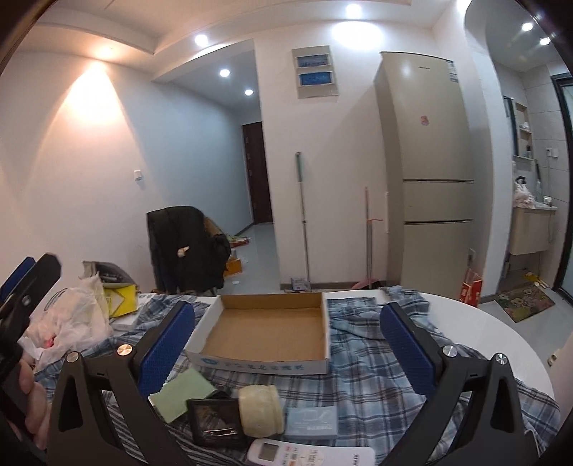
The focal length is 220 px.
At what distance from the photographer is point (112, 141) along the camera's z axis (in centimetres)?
135.6

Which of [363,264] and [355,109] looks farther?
[363,264]

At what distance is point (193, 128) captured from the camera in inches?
102.64

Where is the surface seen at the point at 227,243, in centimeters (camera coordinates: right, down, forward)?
(-42.4, 3.1, 157.4)

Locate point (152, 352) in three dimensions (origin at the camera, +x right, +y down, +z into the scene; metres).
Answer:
(-0.050, 0.043, 0.064)

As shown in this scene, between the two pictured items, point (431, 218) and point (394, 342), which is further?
point (431, 218)

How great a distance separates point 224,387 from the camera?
26.8cm

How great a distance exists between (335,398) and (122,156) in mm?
2231

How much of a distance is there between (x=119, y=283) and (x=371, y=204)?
5.409ft

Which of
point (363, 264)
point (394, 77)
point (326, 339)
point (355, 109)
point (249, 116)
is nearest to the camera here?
point (326, 339)

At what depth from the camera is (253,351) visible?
1.171ft

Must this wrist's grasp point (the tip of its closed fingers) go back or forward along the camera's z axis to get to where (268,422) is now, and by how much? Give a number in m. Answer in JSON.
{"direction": "forward", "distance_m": 0.052}

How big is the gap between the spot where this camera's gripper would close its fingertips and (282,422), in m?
0.179

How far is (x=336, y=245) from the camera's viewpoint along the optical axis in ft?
5.792

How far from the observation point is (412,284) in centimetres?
125.3

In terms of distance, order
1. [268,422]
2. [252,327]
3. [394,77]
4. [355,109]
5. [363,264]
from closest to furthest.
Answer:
[268,422] < [252,327] < [394,77] < [355,109] < [363,264]

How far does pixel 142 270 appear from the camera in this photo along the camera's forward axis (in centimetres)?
179.4

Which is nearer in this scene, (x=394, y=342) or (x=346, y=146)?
(x=394, y=342)

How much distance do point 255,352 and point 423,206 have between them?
1200 mm

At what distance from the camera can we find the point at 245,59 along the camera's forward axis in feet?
6.005

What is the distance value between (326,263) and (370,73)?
5.427ft

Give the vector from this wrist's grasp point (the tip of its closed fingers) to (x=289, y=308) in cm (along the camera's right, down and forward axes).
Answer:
(0.7, 11.4, 33.3)

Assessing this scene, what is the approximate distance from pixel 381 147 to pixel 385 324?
1705mm

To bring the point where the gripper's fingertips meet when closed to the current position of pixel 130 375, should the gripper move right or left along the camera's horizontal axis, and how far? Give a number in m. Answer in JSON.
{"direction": "left", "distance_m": 0.052}

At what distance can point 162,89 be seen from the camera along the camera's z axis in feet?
6.119

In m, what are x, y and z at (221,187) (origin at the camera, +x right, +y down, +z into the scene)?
(-1.046, -0.853, 3.445)

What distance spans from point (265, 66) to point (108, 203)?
1769 millimetres
